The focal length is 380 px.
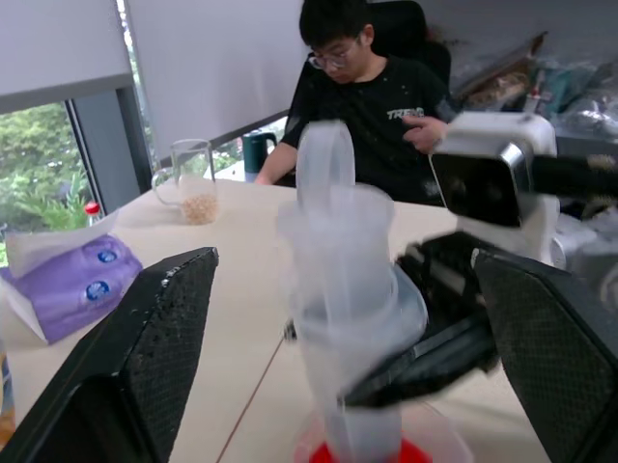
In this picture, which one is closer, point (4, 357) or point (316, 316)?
point (316, 316)

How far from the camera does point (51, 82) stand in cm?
70.0

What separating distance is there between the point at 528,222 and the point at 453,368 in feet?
0.252

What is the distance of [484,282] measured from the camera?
0.096 metres

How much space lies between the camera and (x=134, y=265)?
1.371 ft

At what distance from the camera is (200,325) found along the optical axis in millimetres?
89

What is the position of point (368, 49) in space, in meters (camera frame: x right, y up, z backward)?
(0.161, 0.502, -1.028)

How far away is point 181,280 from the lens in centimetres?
7.7

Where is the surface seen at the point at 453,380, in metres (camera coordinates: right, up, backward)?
(0.050, -0.051, -0.131)

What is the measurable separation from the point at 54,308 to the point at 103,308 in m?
0.050

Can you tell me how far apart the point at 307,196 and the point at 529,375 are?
7.6cm

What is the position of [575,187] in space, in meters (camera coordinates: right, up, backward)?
(0.101, 0.018, -0.142)

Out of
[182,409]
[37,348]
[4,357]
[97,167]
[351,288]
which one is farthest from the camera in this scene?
[97,167]

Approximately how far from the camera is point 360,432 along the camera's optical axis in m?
0.160

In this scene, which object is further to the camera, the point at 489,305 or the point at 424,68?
the point at 424,68

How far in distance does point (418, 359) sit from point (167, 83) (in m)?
0.981

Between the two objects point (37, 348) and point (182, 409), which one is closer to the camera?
point (182, 409)

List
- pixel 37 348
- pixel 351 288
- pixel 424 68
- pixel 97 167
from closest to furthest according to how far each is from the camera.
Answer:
1. pixel 351 288
2. pixel 37 348
3. pixel 97 167
4. pixel 424 68

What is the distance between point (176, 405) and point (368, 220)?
0.073 meters

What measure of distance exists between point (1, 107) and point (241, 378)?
2.078ft

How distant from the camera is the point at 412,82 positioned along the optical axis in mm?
1059

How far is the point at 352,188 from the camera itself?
12.1 cm

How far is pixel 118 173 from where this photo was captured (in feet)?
2.972
